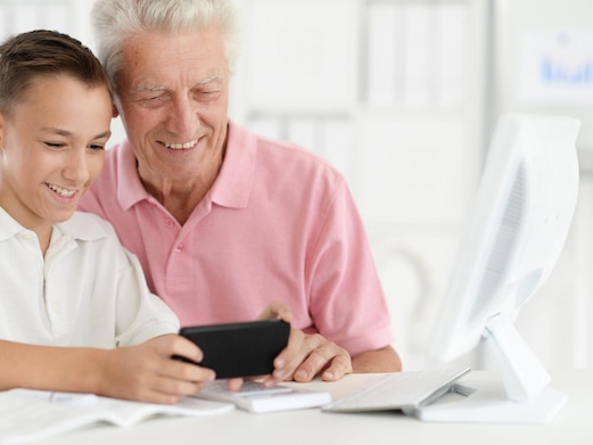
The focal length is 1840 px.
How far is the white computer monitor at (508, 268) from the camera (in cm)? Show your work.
Edge pixels: (510, 115), (489, 421)
Actual span ≈ 27.8 cm
Span in the image = √((510 − 489)² + (421 − 115)²) = 307 px
Distance from the camera = focal length × actual span / span in the image = 1840 × 27.8 / 307 = 166.6 cm
